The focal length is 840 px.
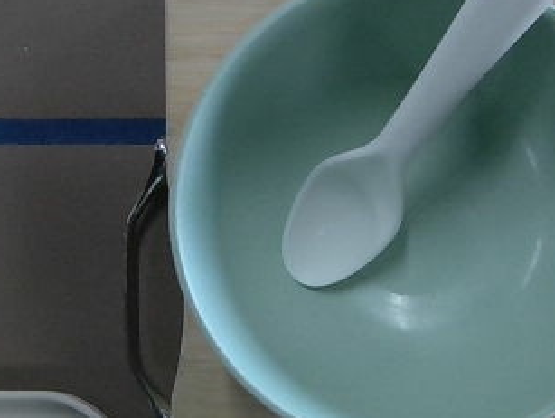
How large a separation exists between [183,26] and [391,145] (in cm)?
10.4

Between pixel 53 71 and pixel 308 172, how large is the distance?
120mm

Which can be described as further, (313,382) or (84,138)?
(84,138)

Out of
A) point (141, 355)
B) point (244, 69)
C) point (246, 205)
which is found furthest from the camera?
point (141, 355)

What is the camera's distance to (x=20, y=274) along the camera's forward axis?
0.339 m

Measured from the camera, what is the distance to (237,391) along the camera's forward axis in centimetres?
31.1

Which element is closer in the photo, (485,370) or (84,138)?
(485,370)

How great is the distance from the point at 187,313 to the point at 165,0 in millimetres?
117

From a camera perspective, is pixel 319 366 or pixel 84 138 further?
pixel 84 138

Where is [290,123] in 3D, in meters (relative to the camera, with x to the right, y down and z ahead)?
(0.004, -0.028, 0.273)

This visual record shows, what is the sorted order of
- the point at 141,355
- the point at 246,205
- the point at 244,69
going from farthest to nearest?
the point at 141,355 → the point at 246,205 → the point at 244,69

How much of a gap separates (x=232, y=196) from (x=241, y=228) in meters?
0.012

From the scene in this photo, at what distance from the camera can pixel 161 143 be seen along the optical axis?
32.2 centimetres

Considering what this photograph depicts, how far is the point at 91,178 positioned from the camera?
1.099 ft

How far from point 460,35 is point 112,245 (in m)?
0.168

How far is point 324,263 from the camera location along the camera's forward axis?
27.8 centimetres

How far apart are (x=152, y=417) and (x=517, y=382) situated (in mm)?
154

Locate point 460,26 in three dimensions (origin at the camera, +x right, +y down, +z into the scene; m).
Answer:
(0.050, -0.050, 0.228)

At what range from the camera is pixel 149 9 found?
33.2 centimetres

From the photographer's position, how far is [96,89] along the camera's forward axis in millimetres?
334

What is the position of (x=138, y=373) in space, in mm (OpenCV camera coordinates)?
(-54, 64, 330)

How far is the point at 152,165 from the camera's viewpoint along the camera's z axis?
331 mm

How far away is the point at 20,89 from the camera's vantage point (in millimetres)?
339
